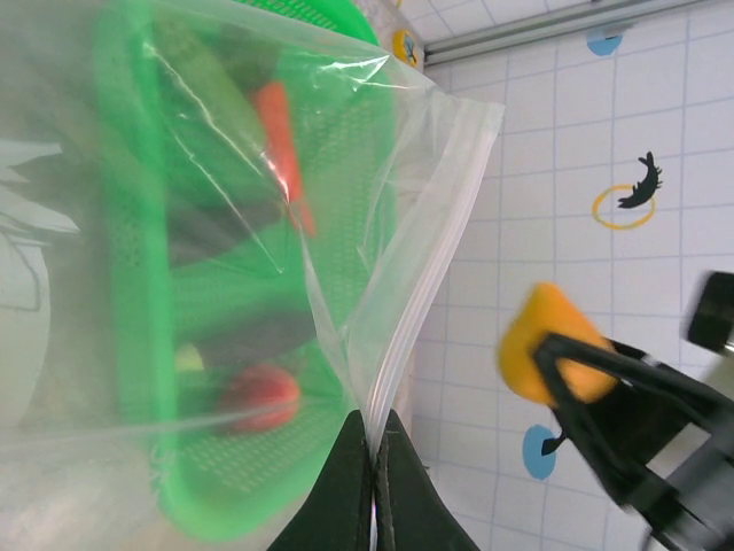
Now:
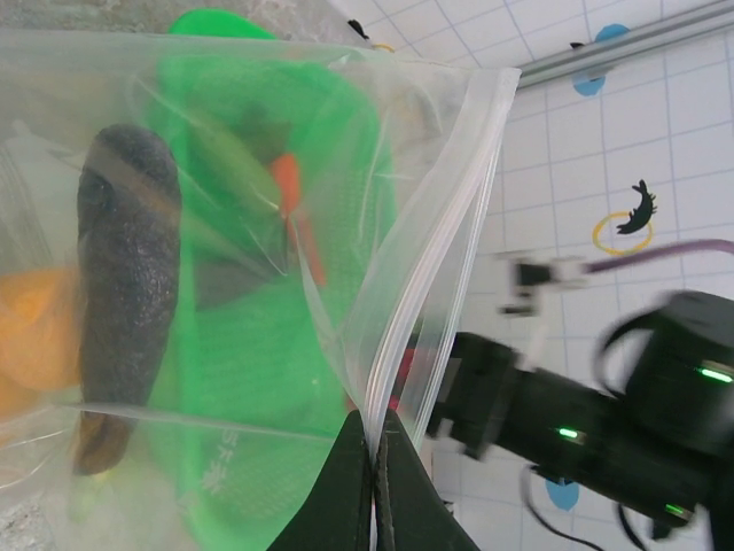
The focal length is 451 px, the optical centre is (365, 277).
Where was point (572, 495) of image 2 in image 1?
[548, 465]
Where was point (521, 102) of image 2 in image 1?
[530, 57]
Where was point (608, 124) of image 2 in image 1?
[620, 89]
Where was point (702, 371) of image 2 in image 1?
moved
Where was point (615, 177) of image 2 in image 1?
[622, 147]
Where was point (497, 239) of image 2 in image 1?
[492, 205]
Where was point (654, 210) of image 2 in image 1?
[659, 185]
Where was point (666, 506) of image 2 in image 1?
moved
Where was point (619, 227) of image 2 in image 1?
[621, 201]
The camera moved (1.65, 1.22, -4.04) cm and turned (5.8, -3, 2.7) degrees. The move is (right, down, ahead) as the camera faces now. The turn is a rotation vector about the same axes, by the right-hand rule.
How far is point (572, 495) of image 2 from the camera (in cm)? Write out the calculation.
Same point in image 1: (548, 465)
Lens distortion: small
Without the rotation = (548, 465) rotated by (-5.8, 3, -2.7) degrees = (597, 516)
Parallax in x = 597 - 572 = 25 px
Pixels from centre = 597 - 365 = 232 px
Depth = (focal length * move right - pixels from centre * move ahead) / parallax = (451 * 1.65 - 232 * (-4.04)) / 25 = (744.15 - (-937.28)) / 25 = 1681.43 / 25 = 67.3 cm
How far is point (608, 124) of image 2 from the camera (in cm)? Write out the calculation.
Same point in image 1: (620, 89)
Lens distortion: small
Without the rotation = (620, 89) rotated by (-5.8, 3, -2.7) degrees = (634, 124)
Parallax in x = 634 - 608 = 26 px
Pixels from centre = 634 - 365 = 269 px
Depth = (focal length * move right - pixels from centre * move ahead) / parallax = (451 * 1.65 - 269 * (-4.04)) / 26 = (744.15 - (-1086.76)) / 26 = 1830.91 / 26 = 70.4 cm
